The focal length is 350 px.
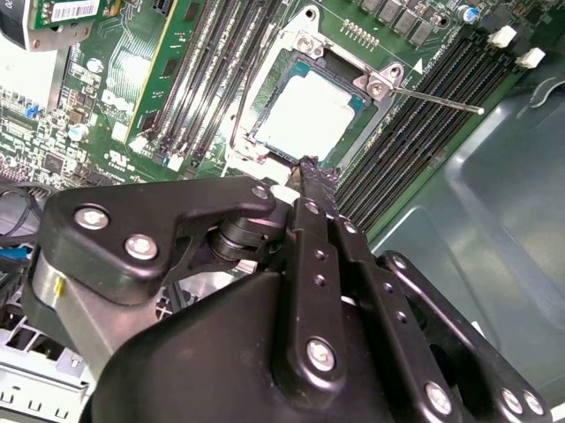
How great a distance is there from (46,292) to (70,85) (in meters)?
0.18

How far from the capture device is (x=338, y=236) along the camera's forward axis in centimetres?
11.8

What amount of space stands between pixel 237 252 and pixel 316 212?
0.099 ft

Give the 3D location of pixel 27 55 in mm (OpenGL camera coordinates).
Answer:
(-138, 84, -189)

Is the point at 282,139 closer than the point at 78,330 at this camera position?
No

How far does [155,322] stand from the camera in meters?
0.07

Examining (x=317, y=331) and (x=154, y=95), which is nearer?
(x=317, y=331)

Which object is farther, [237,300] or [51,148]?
[51,148]

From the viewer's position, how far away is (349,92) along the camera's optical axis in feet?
0.65

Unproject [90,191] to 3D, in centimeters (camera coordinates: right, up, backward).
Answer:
(-4.2, 0.4, -7.6)

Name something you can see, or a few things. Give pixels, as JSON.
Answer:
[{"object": "thin lever", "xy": [437, 99]}]

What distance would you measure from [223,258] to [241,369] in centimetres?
5.2

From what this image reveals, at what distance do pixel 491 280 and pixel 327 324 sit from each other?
0.12 metres

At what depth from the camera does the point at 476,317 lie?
0.16m

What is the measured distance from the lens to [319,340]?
0.07m

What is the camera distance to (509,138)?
7.44 inches

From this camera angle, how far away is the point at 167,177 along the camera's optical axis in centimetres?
23.7

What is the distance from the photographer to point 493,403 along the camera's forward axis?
0.08 metres
